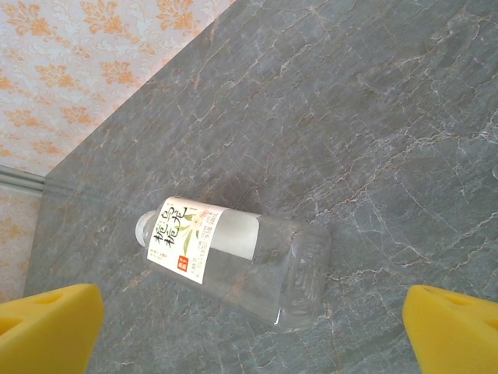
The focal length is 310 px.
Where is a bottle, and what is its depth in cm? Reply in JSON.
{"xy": [261, 264], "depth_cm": 19.2}
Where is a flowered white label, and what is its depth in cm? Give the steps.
Pixel: (185, 224)
Edges: (173, 270), (194, 202)
Span in the image = √((194 − 173)² + (270 − 202)²) = 71 px
Actual span ≈ 5.7 cm
Depth = focal length × actual span / span in the image = 310 × 5.7 / 71 = 24.9 cm
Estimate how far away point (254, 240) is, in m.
0.201
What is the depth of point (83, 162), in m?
0.563
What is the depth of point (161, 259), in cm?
25.6
